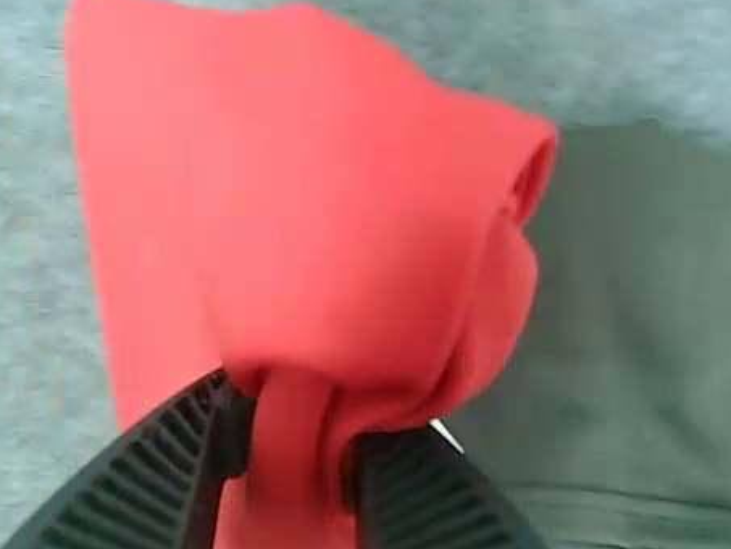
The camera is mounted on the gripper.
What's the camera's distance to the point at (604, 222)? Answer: 302 millimetres.
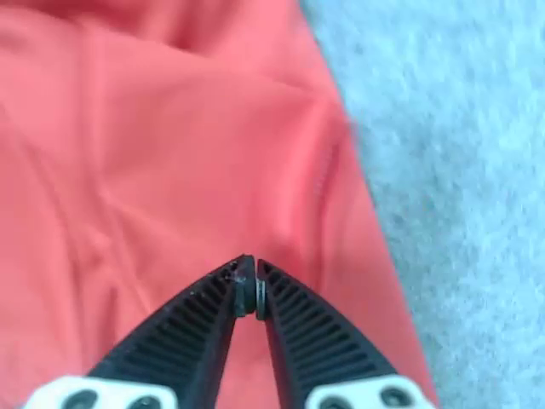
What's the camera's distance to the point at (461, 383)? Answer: 188 millimetres.
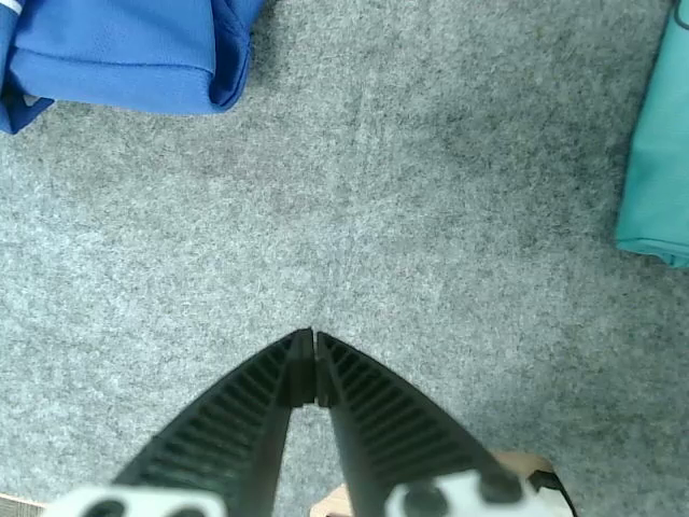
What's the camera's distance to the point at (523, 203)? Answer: 217 millimetres.
